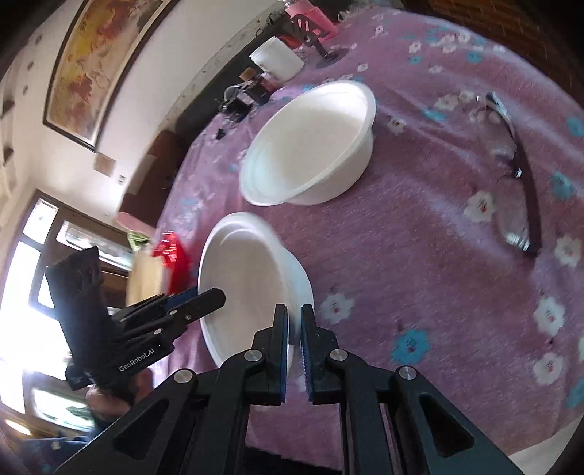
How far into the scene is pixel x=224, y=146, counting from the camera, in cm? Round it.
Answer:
49 cm
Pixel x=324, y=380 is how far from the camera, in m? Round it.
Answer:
0.07 m
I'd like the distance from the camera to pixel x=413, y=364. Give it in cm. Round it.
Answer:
11 cm
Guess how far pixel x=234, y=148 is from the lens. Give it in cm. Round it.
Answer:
42 cm
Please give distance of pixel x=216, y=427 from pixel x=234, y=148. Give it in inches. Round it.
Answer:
19 in
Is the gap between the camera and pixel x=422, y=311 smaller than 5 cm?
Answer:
no
